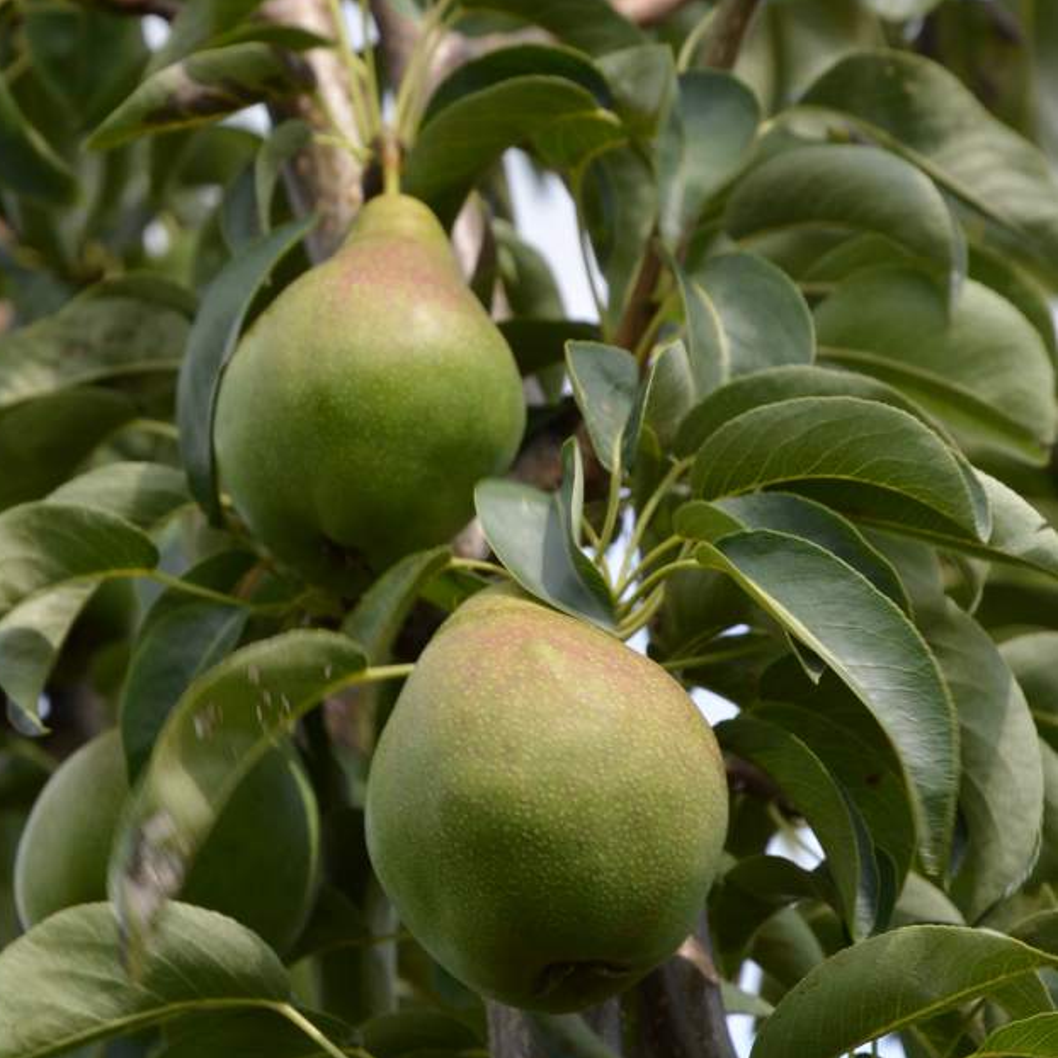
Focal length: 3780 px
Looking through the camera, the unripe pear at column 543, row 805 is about 656 millimeters away.
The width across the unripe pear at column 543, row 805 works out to 74 millimeters.
